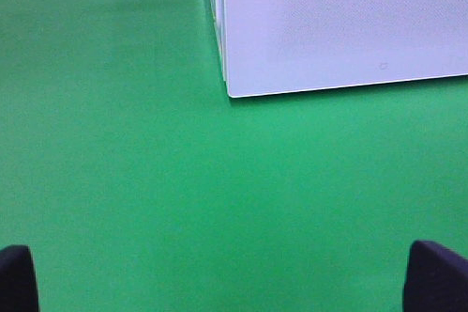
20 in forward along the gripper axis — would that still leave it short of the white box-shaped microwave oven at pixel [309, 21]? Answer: No.
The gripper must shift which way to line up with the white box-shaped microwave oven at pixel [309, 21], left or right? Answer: Right.
